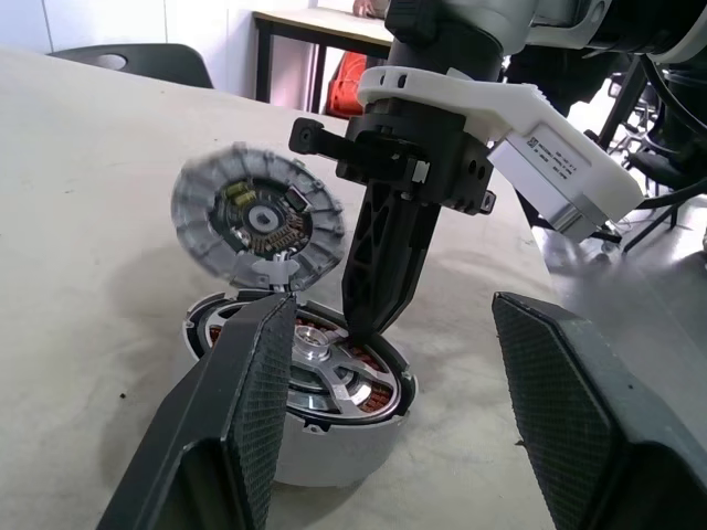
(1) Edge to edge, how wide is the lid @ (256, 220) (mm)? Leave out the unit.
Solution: 79
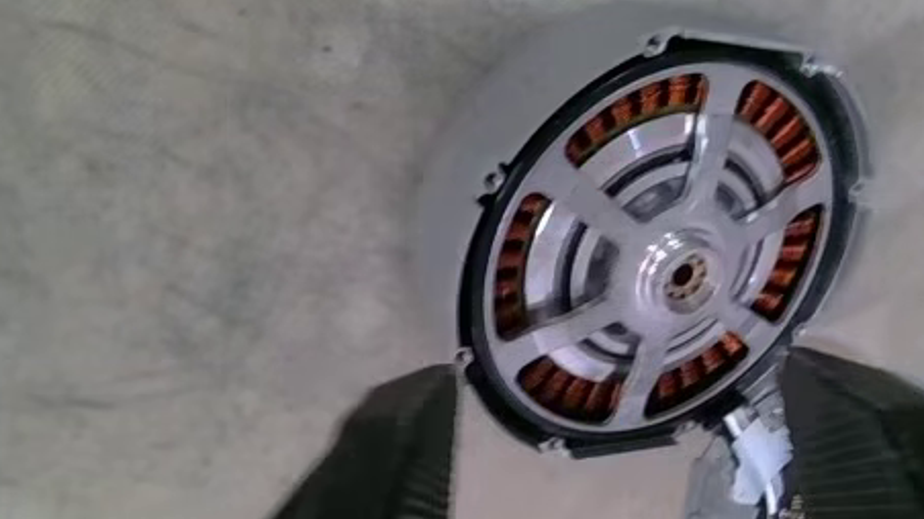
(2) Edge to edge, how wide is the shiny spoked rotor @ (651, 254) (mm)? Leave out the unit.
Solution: 79
